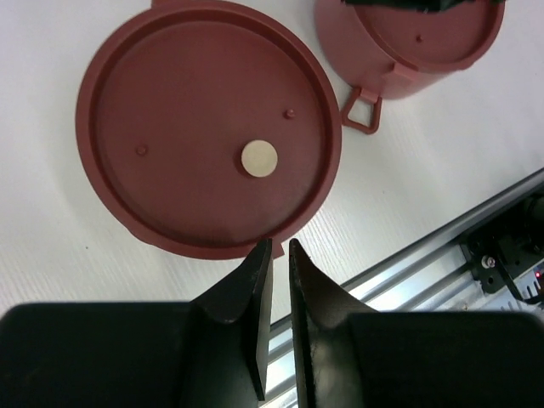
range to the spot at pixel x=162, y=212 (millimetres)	179
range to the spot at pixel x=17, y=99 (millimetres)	242
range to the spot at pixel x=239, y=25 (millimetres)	190
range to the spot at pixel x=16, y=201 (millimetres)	240
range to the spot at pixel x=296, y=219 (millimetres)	195
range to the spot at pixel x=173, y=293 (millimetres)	267
